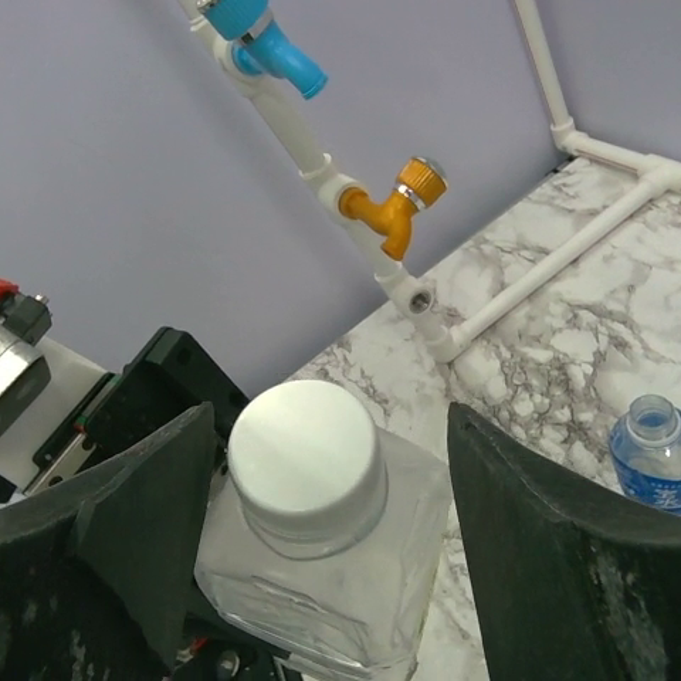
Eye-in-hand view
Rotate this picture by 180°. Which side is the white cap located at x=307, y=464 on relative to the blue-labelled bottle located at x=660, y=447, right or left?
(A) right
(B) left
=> (A)
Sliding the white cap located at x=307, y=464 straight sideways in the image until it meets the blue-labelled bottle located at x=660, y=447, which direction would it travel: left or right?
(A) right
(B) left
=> (A)
